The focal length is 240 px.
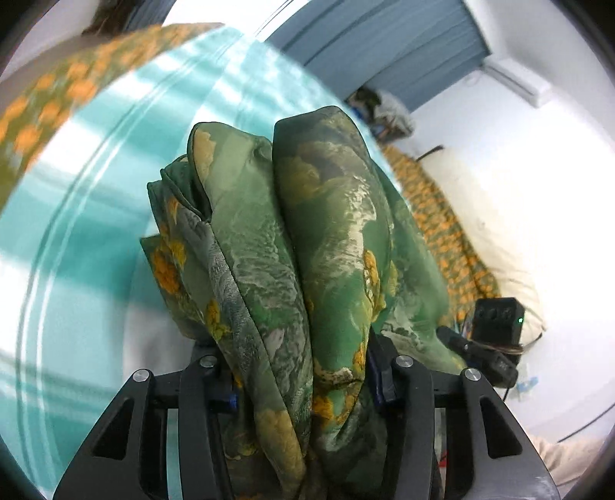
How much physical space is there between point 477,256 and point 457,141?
1.254 metres

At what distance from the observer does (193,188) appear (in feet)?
0.309

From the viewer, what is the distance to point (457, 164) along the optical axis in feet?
5.089

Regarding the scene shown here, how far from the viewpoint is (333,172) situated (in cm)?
9.8

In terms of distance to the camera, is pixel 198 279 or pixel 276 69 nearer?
pixel 198 279

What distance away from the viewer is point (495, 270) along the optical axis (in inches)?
43.93

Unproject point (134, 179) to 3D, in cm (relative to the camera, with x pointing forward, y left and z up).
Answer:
(17.5, 17.0, 7.5)

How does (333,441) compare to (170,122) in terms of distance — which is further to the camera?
(170,122)

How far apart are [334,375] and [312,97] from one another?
3.533 ft

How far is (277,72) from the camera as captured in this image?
0.731 metres

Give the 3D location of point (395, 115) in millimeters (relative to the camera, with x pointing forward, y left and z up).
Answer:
(2072, -937, 1500)

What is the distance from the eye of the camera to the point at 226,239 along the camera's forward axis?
3.37 inches

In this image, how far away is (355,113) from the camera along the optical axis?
209.1cm

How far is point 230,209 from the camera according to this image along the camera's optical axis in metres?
0.092

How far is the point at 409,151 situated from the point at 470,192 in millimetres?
981

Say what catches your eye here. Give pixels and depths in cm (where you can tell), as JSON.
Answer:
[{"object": "teal plaid bed", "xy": [77, 250]}, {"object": "folded green garment", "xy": [307, 250], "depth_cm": 9.6}, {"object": "air conditioner", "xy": [515, 80]}, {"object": "blue curtain", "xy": [384, 50]}, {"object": "orange-flowered blanket", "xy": [441, 215], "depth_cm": 129.1}]

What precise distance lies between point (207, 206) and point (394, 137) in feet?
9.151

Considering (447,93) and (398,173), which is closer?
(398,173)
